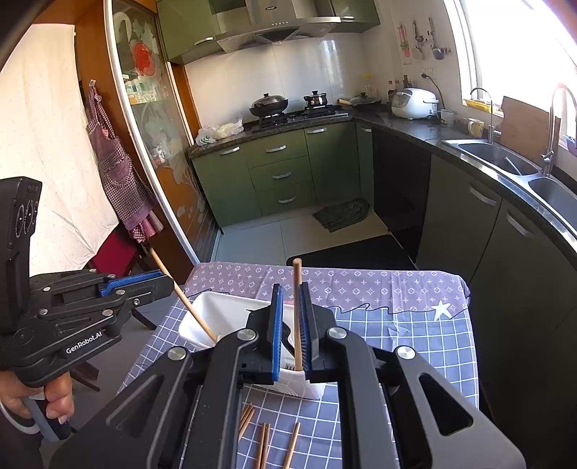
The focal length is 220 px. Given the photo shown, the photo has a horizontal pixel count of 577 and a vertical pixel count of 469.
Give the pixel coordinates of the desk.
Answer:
[414, 346]

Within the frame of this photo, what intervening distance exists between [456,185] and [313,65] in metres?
1.734

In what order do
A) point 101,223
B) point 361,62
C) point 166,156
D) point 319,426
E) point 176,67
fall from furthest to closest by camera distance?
point 361,62
point 176,67
point 166,156
point 101,223
point 319,426

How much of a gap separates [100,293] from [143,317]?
1412mm

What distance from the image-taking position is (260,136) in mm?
1478

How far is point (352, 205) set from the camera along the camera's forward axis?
1.870 meters

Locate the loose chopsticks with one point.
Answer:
(265,446)

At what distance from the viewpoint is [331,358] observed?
7.2cm

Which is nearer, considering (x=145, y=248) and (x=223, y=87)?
(x=145, y=248)

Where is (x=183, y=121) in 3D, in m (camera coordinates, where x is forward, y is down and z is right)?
(1.489, -0.946, -0.840)

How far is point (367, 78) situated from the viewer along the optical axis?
1639 mm

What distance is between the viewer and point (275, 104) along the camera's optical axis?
148.8 centimetres

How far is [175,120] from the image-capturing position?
1349 millimetres

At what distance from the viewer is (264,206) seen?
1841 mm

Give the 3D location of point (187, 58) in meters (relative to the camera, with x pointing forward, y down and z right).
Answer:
(1.294, -1.536, -0.852)

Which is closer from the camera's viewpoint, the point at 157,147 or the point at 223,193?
the point at 157,147

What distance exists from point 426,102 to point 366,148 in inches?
22.07

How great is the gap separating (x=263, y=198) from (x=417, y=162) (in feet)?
4.022

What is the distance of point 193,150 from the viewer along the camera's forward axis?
5.003ft
